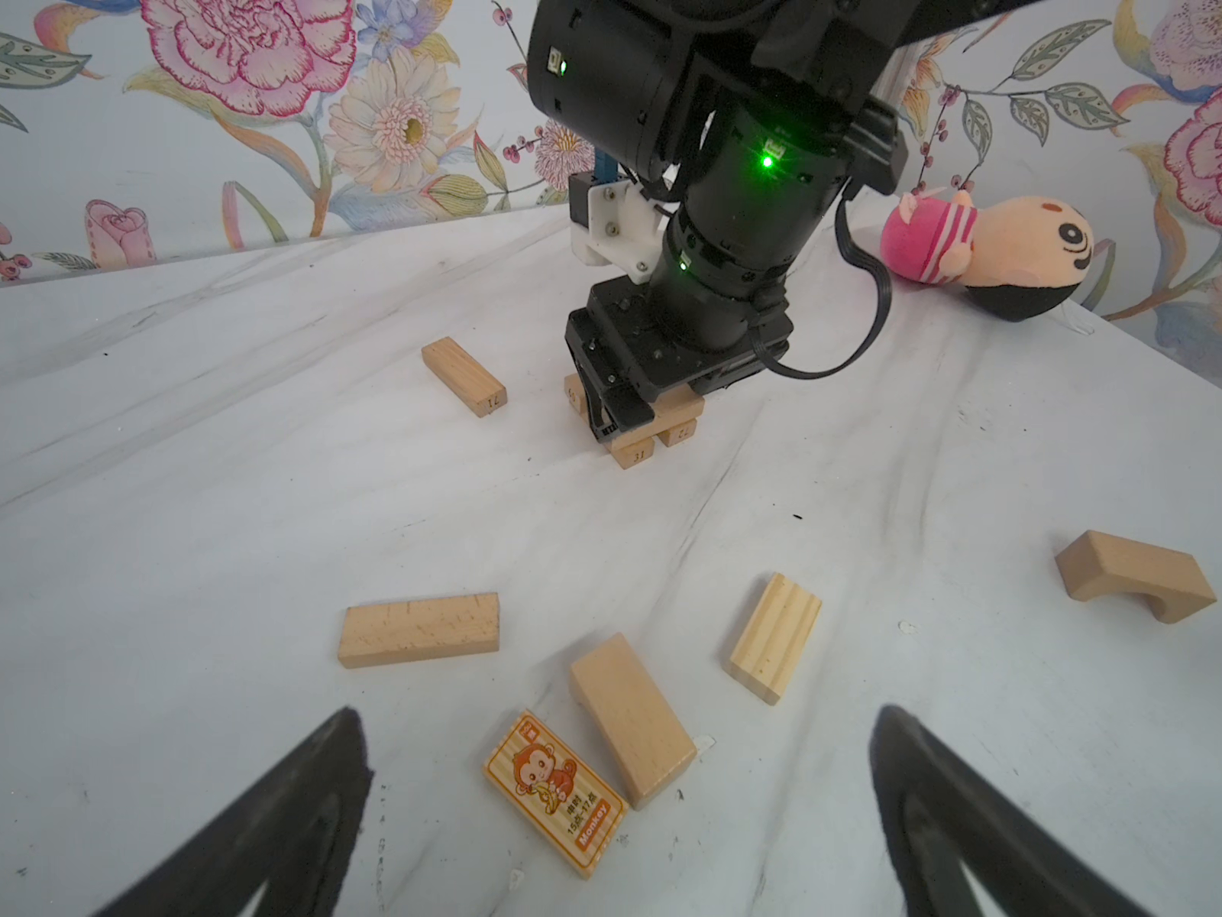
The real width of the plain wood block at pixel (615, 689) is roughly 1.2 inches.
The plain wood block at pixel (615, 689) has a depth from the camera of 9.1 inches.
